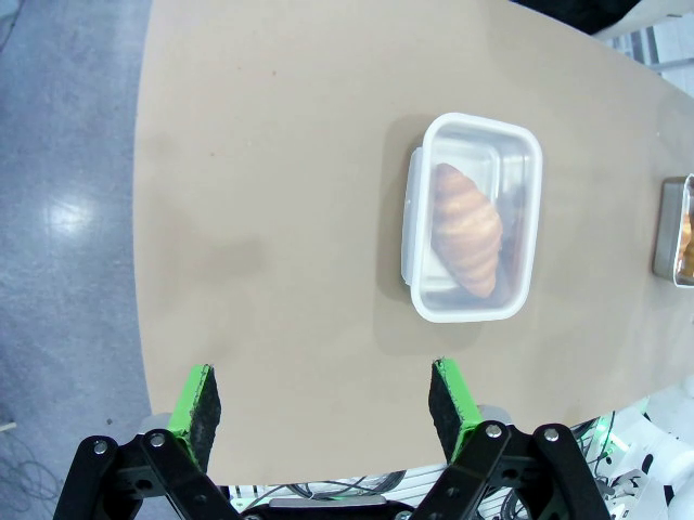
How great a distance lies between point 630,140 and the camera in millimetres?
450

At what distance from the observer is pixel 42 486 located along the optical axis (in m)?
1.234

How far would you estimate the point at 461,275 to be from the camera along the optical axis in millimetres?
423

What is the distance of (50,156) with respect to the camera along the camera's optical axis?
1057 millimetres

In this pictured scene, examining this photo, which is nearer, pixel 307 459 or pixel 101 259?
pixel 307 459

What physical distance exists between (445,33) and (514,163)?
16.3 cm

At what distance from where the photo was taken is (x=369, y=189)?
0.386m

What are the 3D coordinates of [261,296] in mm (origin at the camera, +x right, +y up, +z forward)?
(-76, -28, 385)

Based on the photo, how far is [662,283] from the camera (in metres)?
0.524

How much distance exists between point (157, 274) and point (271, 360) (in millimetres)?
146

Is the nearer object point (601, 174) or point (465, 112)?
point (465, 112)

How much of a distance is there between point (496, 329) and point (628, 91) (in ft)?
1.374

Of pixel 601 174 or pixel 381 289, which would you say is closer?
pixel 381 289

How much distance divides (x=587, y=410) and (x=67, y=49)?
5.748 ft

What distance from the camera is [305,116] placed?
35.8 centimetres

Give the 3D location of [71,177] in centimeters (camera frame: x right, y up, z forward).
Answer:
(-90.0, 30.7, 108.8)

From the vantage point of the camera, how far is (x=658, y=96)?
450 mm

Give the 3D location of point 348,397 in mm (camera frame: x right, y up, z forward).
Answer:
(11, -145, 428)

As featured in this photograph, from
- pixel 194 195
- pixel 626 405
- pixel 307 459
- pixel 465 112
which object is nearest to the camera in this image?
pixel 194 195

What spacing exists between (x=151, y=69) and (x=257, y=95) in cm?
11.1

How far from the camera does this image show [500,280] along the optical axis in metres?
0.423

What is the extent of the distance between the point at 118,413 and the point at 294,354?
4.084 feet

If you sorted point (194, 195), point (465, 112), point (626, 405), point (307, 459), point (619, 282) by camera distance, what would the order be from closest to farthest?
1. point (194, 195)
2. point (465, 112)
3. point (307, 459)
4. point (619, 282)
5. point (626, 405)
